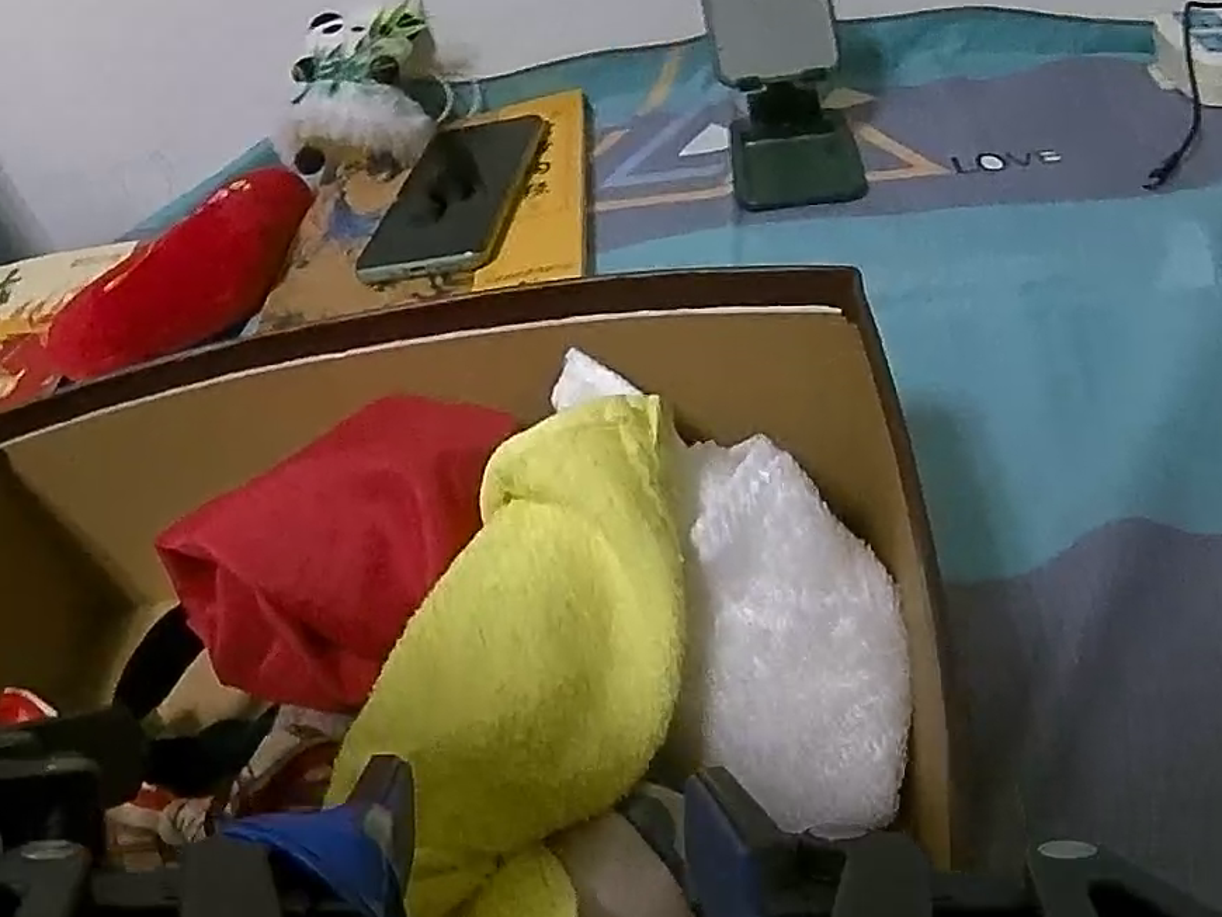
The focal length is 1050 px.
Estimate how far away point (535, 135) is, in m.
0.58
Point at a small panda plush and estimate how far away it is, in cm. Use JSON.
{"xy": [351, 110], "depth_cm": 57.5}
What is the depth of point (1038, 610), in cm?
29.9
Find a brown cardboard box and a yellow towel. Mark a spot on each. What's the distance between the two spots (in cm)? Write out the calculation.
Brown cardboard box: at (24, 572), depth ≈ 35.6 cm
Yellow towel: at (524, 693), depth ≈ 23.0 cm
Gap across the image ≈ 19.4 cm
Depth gap = 35.6 - 23.0 = 12.6 cm
Total distance = √(gap across the image² + depth gap²) = √(19.4² + 12.6²) = 23.1 cm
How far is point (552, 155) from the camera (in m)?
0.58
